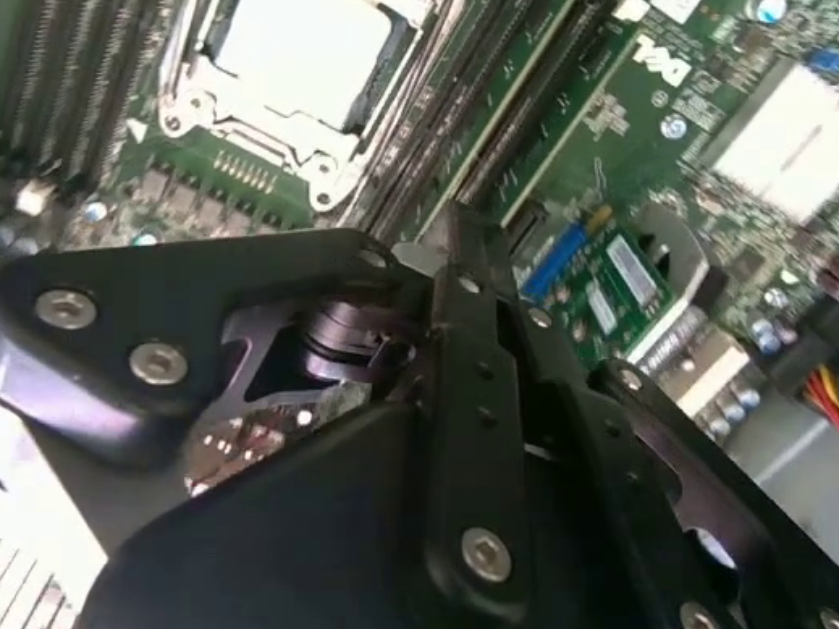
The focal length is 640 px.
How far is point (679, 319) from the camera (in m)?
0.175
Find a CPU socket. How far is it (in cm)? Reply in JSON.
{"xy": [317, 20], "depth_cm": 19.3}
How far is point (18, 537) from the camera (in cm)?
7.7
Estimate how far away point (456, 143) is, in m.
0.219
